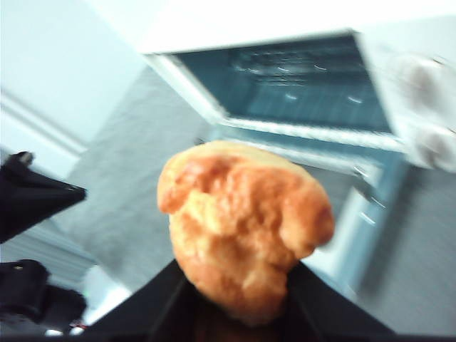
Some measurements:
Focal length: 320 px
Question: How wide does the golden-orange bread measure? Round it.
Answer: 4 cm

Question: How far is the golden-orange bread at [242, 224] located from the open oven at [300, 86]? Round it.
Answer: 43 cm

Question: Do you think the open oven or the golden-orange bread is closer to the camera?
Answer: The golden-orange bread

